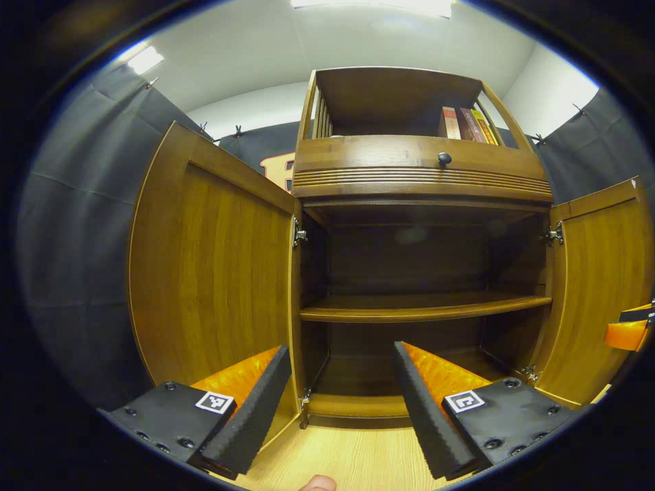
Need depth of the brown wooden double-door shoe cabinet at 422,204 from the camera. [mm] approx. 369 millimetres
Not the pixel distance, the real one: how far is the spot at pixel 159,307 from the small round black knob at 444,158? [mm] approx. 474 millimetres
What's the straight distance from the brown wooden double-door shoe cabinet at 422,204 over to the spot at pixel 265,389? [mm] approx. 390 millimetres
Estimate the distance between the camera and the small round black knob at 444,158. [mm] approx. 338 millimetres
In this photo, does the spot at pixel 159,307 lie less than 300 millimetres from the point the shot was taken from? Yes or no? yes
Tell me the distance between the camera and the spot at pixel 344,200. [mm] approx. 390 millimetres
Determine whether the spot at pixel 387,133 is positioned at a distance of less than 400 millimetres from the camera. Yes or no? no
